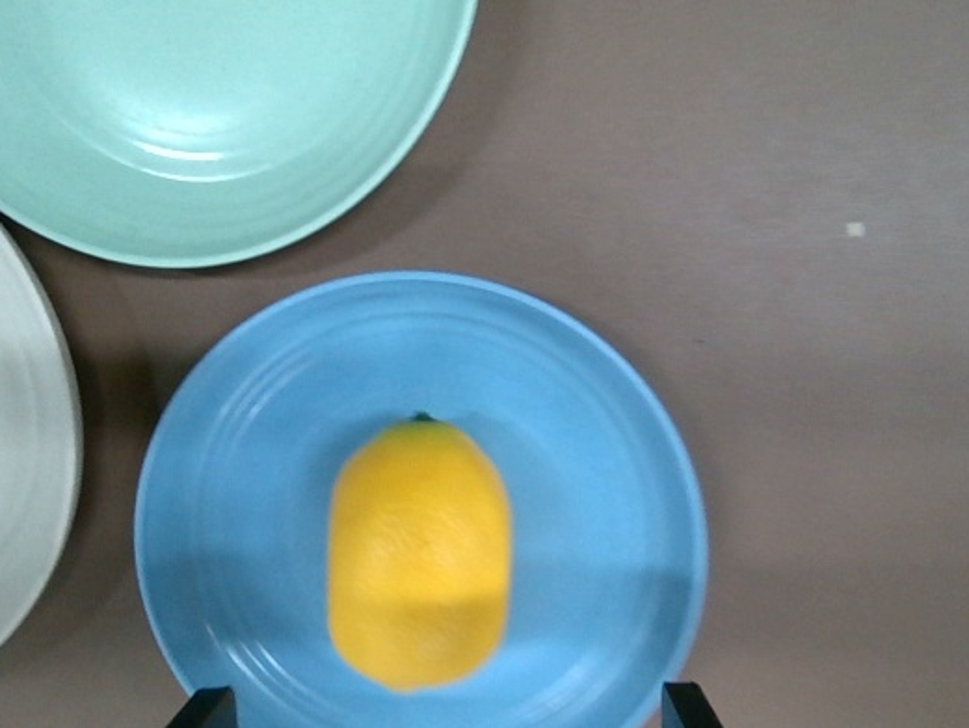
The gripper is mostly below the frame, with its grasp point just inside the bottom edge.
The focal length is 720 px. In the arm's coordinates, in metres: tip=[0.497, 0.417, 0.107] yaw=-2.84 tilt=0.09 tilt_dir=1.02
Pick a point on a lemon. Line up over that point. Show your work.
Lemon: at (421, 535)
Going straight down, the gripper lands at: (471, 601)
Offset right in the picture ≈ -0.014 m
Offset up in the picture ≈ 0.021 m
Picture right, in the arm's axes = (cos(yaw), sin(yaw)) = (cos(-2.84), sin(-2.84)) = (-0.955, -0.297)
Picture up, in the arm's axes = (-sin(yaw), cos(yaw)) = (0.297, -0.955)
Move = offset right × picture right + offset up × picture up = -0.014 × (-0.955, -0.297) + 0.021 × (0.297, -0.955) = (0.020, -0.016) m
Target = tip + move = (0.497, 0.417) + (0.020, -0.016) = (0.517, 0.401) m
Length of the move = √(0.020² + (-0.016)²) = 0.026 m
Lined up to begin with (within 0.02 m)? 0.026 ≥ 0.02, so no
